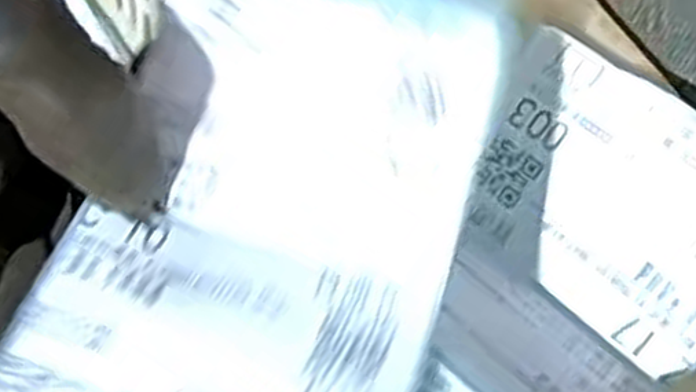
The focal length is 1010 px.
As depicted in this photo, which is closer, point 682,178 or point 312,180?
point 312,180

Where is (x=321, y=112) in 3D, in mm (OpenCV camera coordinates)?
(-5, -17, 202)

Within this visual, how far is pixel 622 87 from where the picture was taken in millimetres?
226

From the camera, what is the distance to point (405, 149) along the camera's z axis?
0.198 m

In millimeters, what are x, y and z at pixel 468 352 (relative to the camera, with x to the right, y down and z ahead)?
(24, 31, 202)

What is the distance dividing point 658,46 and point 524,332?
0.075 m

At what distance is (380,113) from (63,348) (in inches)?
2.96

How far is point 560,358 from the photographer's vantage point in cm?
22.2

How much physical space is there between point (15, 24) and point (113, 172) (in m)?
0.033

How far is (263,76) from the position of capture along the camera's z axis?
0.205 m

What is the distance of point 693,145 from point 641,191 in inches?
0.58

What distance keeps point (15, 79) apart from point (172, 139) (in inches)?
1.47

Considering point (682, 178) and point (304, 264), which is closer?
point (304, 264)

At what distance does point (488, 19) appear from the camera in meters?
0.195

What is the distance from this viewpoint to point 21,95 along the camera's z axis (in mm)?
180

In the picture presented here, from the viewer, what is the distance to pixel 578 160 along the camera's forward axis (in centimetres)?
23.3

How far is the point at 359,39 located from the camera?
0.661 ft

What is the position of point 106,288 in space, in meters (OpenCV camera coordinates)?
(-0.046, 0.018, 0.189)

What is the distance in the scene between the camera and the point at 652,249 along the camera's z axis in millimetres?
228

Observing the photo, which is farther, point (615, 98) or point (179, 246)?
point (615, 98)

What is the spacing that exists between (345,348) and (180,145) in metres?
0.055
